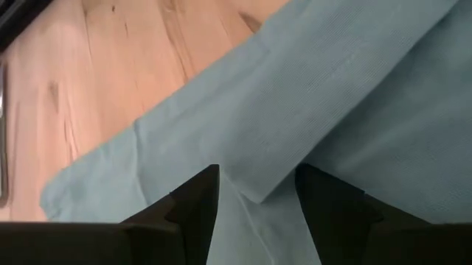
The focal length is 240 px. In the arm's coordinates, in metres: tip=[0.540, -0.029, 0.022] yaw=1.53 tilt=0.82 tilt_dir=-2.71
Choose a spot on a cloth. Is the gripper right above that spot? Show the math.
Cloth: pixel (340, 89)
Going straight down, the gripper lands at: (266, 179)
Gap right in the picture: about 0.040 m
Gap up in the picture: about 0.036 m
Picture right, in the arm's axes = (cos(yaw), sin(yaw)) = (cos(1.53), sin(1.53)) = (0.041, 0.999)
Picture up, in the arm's axes = (-sin(yaw), cos(yaw)) = (-0.999, 0.041)
Move = gap right * picture right + gap up * picture up = 0.040 * (0.041, 0.999) + 0.036 * (-0.999, 0.041) = (-0.034, 0.041) m
New position = tip + move = (0.540, -0.029) + (-0.034, 0.041) = (0.506, 0.012) m
Length of the move = sqrt((-0.034)^2 + 0.041^2) = 0.053 m
Lined up (within 0.02 m)? 0.053 >= 0.02, so no
